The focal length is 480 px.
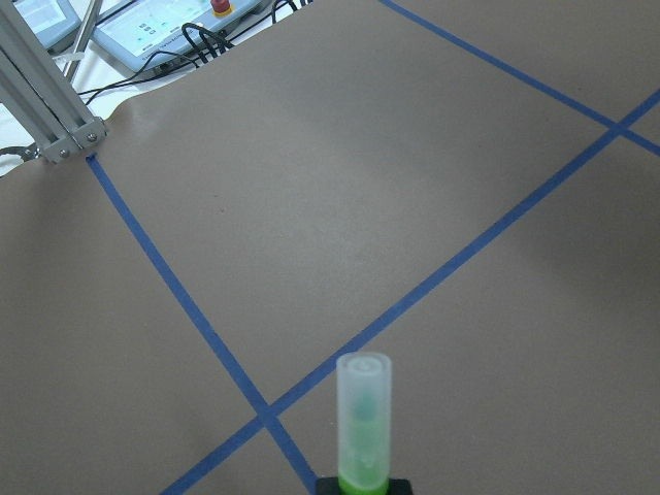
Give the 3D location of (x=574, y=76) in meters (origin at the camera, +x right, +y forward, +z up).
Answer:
(0.247, 0.481, 0.174)

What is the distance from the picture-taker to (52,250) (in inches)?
18.15

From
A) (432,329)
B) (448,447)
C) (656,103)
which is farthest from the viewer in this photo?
(656,103)

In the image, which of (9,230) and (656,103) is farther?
(9,230)

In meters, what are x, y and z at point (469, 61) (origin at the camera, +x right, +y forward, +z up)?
(0.151, 0.517, 0.204)

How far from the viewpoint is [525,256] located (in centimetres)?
38.2

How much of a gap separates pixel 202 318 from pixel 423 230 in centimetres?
20.0

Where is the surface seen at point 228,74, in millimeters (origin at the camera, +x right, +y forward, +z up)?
(-121, 568, 208)

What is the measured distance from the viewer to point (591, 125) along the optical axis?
0.444 metres

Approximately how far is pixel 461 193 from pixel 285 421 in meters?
0.242

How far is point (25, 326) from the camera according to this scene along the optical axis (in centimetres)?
41.8

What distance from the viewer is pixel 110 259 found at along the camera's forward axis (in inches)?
17.48

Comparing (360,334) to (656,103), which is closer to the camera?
(360,334)

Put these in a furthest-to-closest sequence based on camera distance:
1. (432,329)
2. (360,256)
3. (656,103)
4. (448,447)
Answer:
(656,103) → (360,256) → (432,329) → (448,447)

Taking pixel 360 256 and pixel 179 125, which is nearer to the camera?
pixel 360 256

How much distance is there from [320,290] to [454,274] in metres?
0.109

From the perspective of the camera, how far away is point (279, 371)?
36.1 cm

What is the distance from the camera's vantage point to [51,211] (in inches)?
19.22

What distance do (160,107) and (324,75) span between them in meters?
0.193

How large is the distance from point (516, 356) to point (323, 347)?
0.140 m

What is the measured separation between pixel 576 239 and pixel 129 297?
0.378m

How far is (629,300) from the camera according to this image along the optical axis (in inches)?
13.77

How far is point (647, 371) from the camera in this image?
321mm
